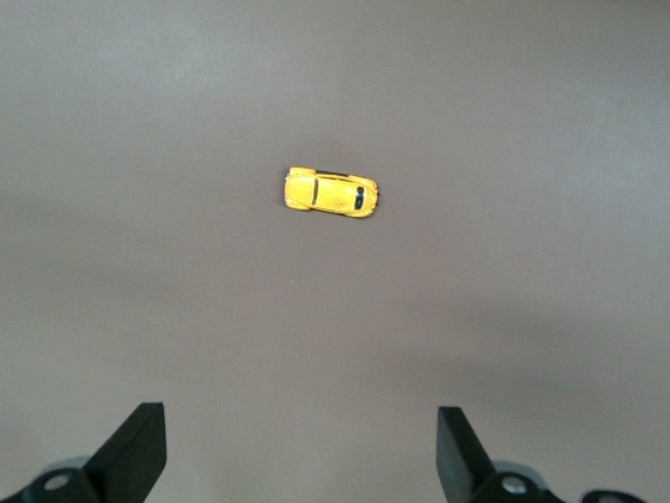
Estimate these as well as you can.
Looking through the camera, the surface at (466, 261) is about 55.5 centimeters away.
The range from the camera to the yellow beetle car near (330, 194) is 51.6 centimeters.
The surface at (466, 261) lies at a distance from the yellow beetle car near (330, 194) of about 18.3 centimeters.
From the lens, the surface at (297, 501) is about 62.9 centimeters away.
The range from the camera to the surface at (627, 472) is 58.8 centimeters.
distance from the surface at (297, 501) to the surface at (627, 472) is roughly 43.1 centimeters
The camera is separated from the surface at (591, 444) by 58.5 centimeters.
